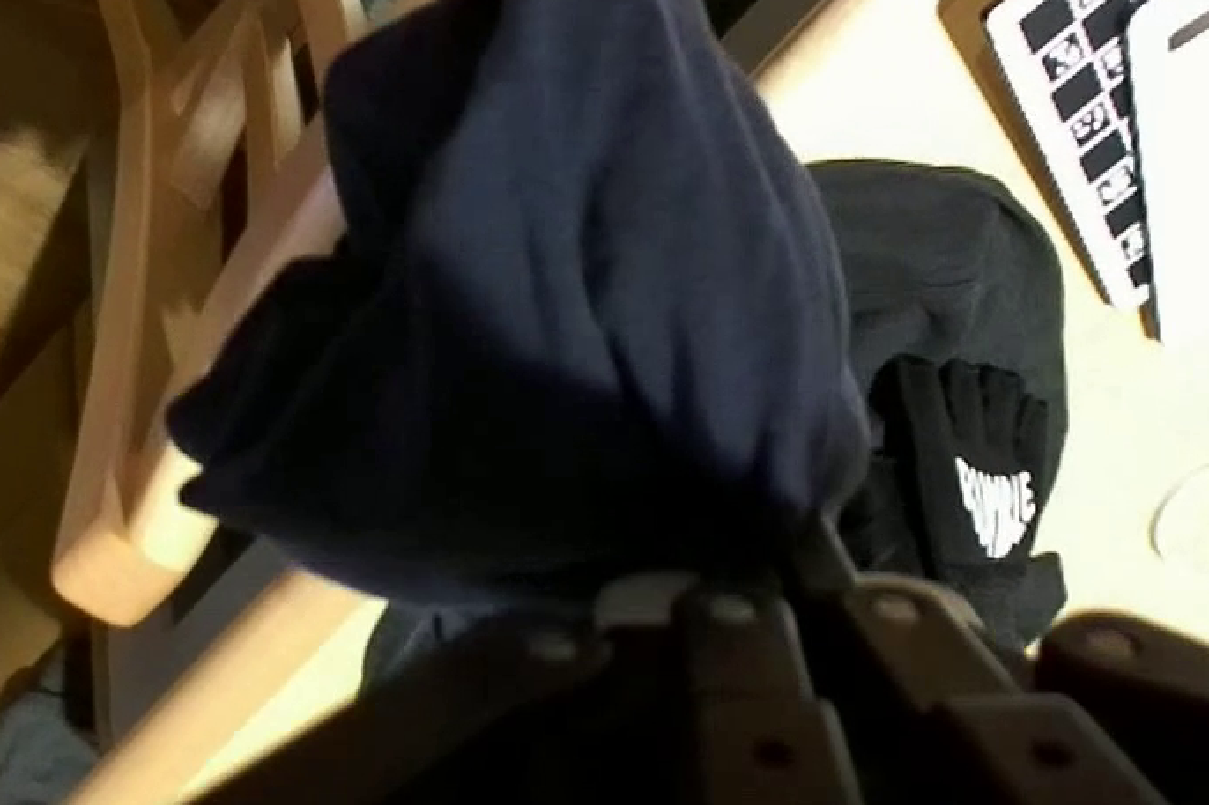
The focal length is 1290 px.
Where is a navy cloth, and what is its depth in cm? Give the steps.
Position in the image: (524, 404)
Edges: (327, 135), (855, 384)
Size in pixels = √((855 - 327)² + (384 - 135)²) = 584 px
Physical size ≈ 7.3 cm
Depth = focal length × physical size / size in pixels = 1290 × 7.3 / 584 = 16.1 cm
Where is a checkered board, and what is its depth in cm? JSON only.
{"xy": [1056, 7], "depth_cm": 47.0}
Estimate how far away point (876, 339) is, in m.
0.539
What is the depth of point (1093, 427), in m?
0.664
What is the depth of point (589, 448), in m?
0.153
